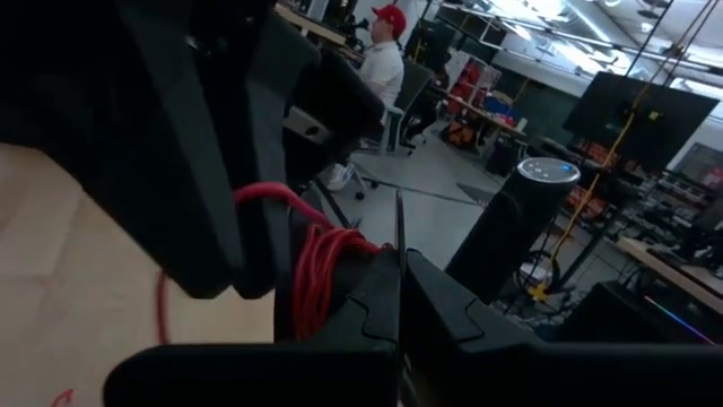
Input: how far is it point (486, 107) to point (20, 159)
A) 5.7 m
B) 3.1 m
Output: A) 5.7 m
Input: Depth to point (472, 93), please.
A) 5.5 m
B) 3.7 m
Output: A) 5.5 m
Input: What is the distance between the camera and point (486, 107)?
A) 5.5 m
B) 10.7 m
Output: A) 5.5 m
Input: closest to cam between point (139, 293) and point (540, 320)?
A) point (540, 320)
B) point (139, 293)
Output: B) point (139, 293)
